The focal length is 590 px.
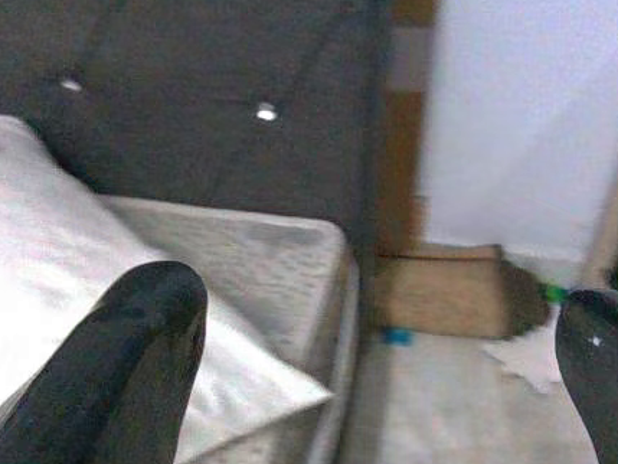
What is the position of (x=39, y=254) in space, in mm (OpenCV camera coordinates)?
(-238, 21, 534)

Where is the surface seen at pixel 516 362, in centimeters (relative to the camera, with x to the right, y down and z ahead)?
(40.9, 25.7, 111.6)

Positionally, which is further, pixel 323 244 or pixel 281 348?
pixel 323 244

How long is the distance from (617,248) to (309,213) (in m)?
0.709

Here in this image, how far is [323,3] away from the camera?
0.676 m

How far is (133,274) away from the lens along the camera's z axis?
3.80 inches

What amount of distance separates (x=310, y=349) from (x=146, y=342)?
1.955 feet

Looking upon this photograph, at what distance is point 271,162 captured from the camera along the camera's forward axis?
31.99 inches

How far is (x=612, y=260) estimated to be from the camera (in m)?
1.177

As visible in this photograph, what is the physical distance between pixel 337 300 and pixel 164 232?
26.6 centimetres

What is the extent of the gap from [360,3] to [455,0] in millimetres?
455

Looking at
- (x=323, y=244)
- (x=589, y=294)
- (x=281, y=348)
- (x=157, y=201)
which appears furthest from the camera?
(x=157, y=201)

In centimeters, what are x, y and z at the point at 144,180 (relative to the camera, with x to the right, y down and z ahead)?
(-23.8, -7.3, 87.8)

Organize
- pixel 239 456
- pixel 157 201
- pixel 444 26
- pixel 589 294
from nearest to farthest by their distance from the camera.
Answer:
pixel 589 294 < pixel 239 456 < pixel 157 201 < pixel 444 26

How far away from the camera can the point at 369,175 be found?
80.1 centimetres

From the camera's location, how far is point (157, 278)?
0.094 meters

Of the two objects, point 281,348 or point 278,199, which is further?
point 278,199

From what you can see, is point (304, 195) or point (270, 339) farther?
point (304, 195)

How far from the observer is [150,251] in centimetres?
58.6

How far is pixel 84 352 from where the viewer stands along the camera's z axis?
0.070 m

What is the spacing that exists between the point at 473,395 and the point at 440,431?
0.356 ft

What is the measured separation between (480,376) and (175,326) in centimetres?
112.4

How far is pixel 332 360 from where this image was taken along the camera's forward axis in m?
0.701
